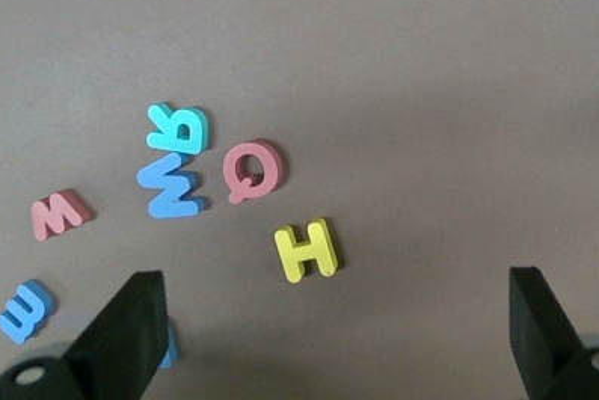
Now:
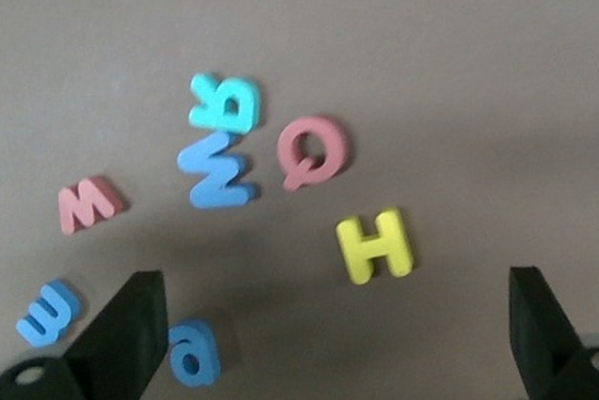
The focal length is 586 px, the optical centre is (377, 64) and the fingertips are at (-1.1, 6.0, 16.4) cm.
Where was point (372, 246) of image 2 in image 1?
[304, 251]
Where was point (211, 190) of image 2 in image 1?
[167, 203]
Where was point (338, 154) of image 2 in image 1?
[274, 173]
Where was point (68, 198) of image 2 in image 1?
[40, 209]
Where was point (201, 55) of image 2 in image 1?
[157, 87]
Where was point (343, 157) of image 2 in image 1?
[278, 176]
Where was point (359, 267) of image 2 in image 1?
[293, 269]
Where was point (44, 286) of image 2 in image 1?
[20, 285]
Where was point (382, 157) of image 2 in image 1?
[314, 175]
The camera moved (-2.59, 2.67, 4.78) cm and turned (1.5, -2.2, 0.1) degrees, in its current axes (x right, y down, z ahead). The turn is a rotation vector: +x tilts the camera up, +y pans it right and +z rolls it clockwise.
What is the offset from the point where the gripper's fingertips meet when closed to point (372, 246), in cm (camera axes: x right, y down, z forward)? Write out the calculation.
In image 1: (304, 251)
Lens distortion: small
Corrected for the turn = (304, 251) rotated by (-1.5, 2.2, -0.1) degrees = (327, 267)
Shift in x = 327 - 372 = -45 px
Pixels from centre = 327 - 377 = -50 px
Depth = (focal length * move right - pixels from centre * move ahead) / shift = (586 * (-2.59) - (-50) * 4.78) / (-45) = (-1517.74 - (-239)) / (-45) = -1278.74 / (-45) = 28.4 cm
Right of the camera = (x - centre x) * depth / focal length = (372 - 377) * 28.4 / 586 = -0.2 cm
Down from the camera = (y - centre y) * depth / focal length = (246 - 64) * 28.4 / 586 = 8.8 cm
Offset = (right, down, depth) - fingertips = (-0.2, 8.8, 28.4) - (-1.1, 6.0, 16.4) = (0.9, 2.8, 12.0) cm
Between the fingers? no
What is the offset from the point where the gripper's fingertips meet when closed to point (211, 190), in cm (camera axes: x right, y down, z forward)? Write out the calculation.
In image 1: (167, 203)
Lens distortion: small
Corrected for the turn = (167, 203) rotated by (-1.5, 2.2, -0.1) degrees = (191, 218)
Shift in y = 218 - 190 = 28 px
Pixels from centre = 218 - 64 = 154 px
Depth = (focal length * move down - pixels from centre * move ahead) / shift = (586 * 2.67 - 154 * 4.78) / 28 = (1564.62 - 736.12) / 28 = 828.5 / 28 = 29.6 cm
Right of the camera = (x - centre x) * depth / focal length = (211 - 377) * 29.6 / 586 = -8.4 cm
Down from the camera = (y - centre y) * depth / focal length = (190 - 64) * 29.6 / 586 = 6.4 cm
Offset = (right, down, depth) - fingertips = (-8.4, 6.4, 29.6) - (-1.1, 6.0, 16.4) = (-7.3, 0.4, 13.2) cm
Between the fingers? no
